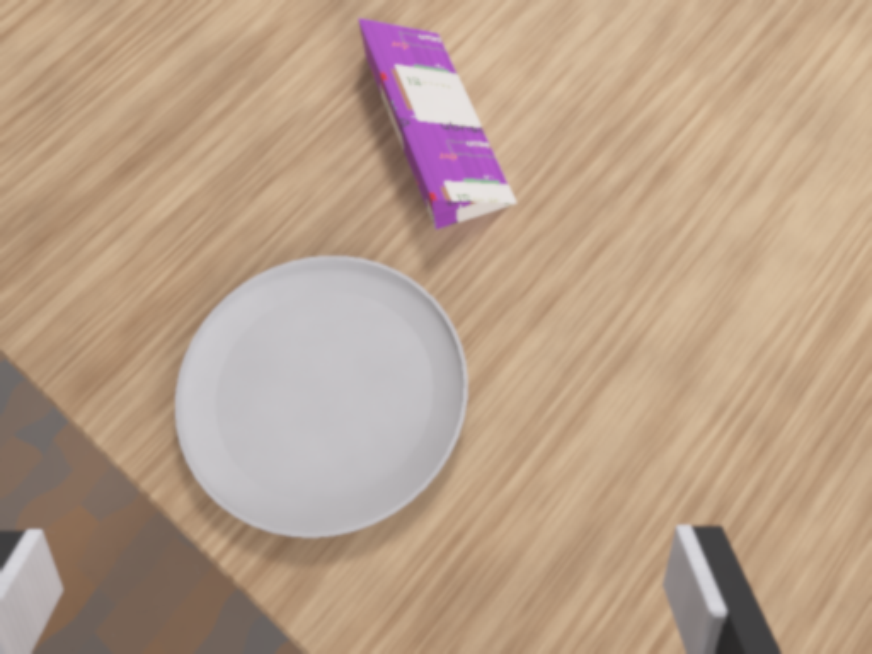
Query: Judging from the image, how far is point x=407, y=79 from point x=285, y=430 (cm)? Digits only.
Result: 19.7
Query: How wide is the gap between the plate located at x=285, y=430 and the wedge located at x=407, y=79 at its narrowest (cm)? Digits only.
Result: 3.4
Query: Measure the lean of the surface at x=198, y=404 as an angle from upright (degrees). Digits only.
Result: 70
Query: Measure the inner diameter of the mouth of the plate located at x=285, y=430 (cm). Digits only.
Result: 13.3
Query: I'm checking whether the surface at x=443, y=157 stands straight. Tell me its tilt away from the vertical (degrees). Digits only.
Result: 57
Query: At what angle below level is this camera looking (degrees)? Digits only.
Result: 67
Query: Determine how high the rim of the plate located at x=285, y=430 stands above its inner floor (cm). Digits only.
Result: 0.8
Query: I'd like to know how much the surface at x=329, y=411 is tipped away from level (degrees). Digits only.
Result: 0
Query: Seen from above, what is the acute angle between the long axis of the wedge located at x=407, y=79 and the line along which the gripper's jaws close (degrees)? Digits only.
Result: 71
